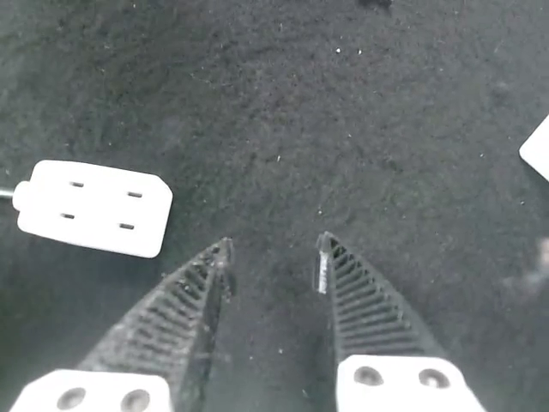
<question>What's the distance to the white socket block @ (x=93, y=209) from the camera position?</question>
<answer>~14.3 cm</answer>
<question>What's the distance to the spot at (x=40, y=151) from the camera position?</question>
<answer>~16.2 cm</answer>
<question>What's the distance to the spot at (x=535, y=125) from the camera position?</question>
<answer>~18.1 cm</answer>
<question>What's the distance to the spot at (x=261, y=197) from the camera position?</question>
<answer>~16.5 cm</answer>
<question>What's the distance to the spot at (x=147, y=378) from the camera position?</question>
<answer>~7.5 cm</answer>
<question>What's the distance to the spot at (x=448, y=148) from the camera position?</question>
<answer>~17.6 cm</answer>
